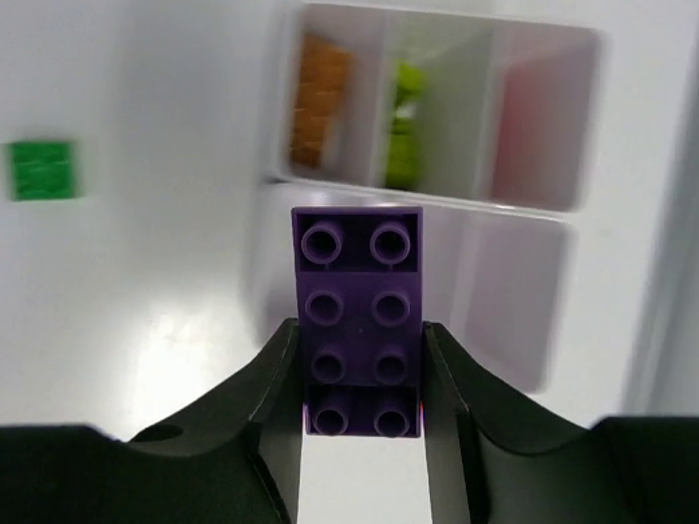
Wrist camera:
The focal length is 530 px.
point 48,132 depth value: 0.304 meters.
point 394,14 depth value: 0.269 meters.
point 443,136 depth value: 0.303 meters.
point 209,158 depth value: 0.333 meters.
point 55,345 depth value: 0.324 meters.
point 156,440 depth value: 0.071 meters.
